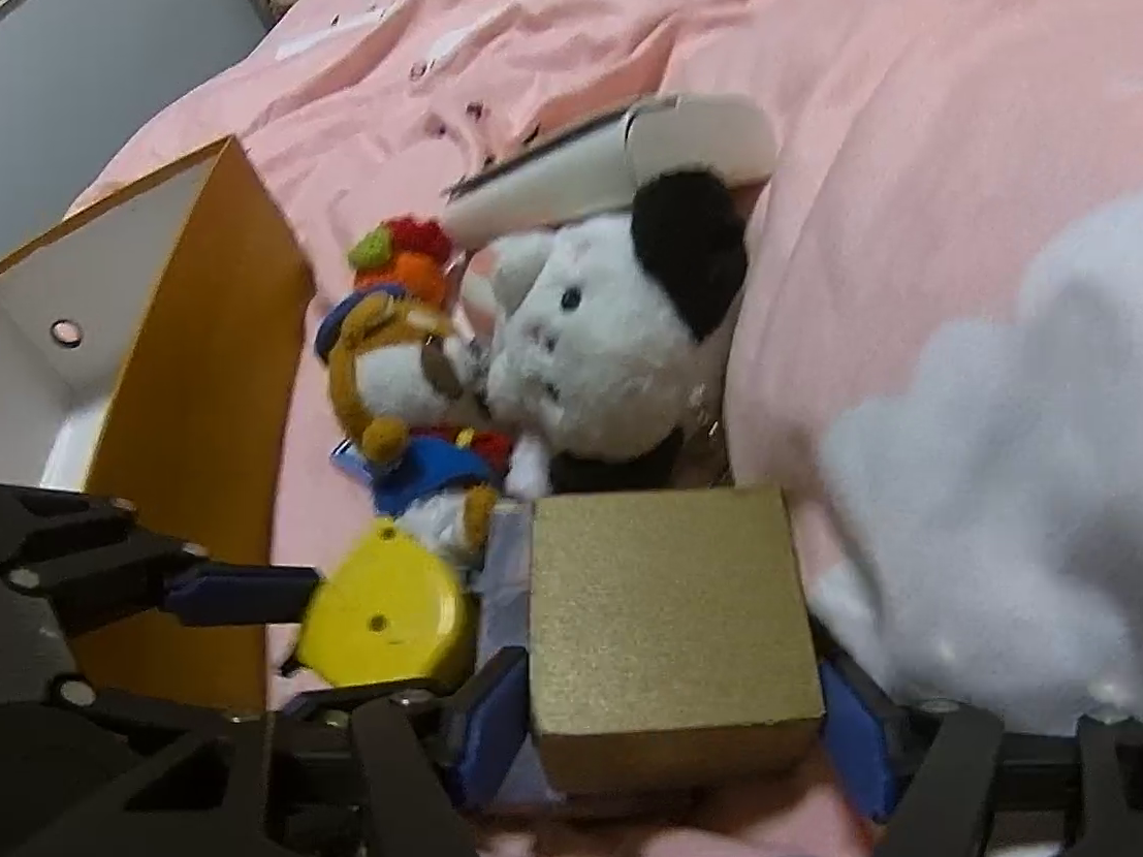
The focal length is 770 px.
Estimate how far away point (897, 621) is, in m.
0.127
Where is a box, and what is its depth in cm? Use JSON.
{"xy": [670, 633], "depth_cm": 13.7}
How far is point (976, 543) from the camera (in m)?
0.115
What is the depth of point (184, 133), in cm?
57.0
